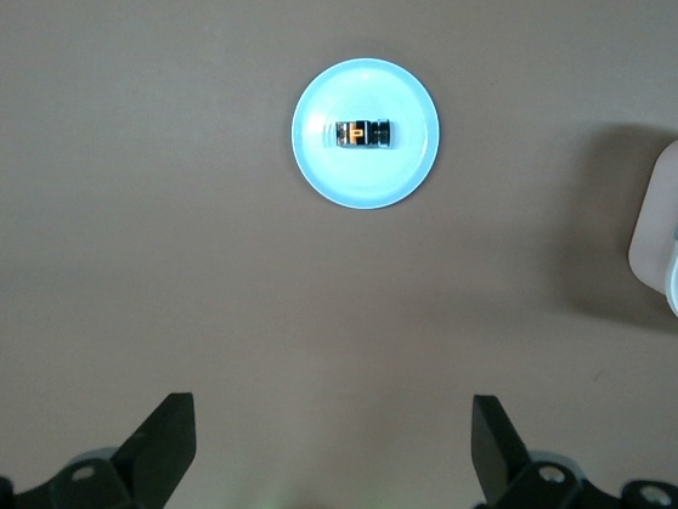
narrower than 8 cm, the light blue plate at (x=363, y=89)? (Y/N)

N

